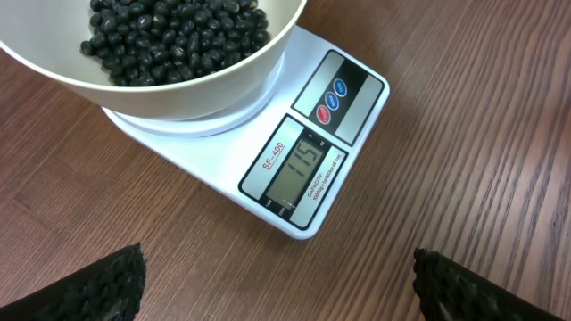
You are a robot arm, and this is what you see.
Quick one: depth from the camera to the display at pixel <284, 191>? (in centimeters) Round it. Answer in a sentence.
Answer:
The range from the camera to the display at pixel <284, 191> is 20 centimeters.
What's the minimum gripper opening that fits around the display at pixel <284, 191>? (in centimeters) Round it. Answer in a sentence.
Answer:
The estimated width of the display at pixel <284, 191> is 2 centimeters.
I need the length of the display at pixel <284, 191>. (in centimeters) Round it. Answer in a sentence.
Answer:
The maximum extent of the display at pixel <284, 191> is roughly 5 centimeters.
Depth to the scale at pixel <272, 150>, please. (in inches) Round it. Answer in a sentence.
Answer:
Seen from the camera, the scale at pixel <272, 150> lies at a depth of 8 inches.
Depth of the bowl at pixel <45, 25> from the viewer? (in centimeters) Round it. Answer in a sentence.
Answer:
The distance from the camera to the bowl at pixel <45, 25> is 17 centimeters.
